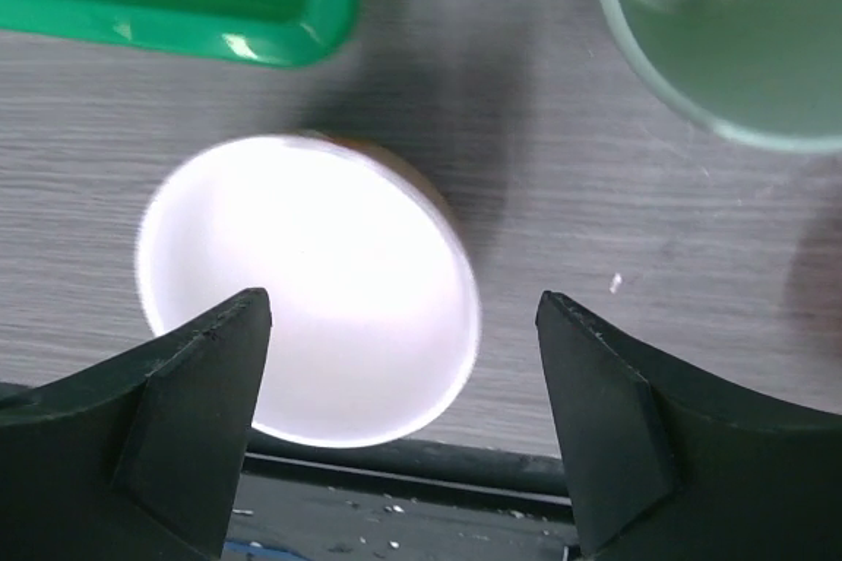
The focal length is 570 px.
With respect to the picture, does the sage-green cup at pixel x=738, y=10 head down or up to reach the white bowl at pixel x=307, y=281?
down
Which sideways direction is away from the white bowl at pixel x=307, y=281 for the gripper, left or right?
right
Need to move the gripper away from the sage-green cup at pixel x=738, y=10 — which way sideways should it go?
left
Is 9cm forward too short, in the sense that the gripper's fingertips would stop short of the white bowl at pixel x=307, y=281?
no
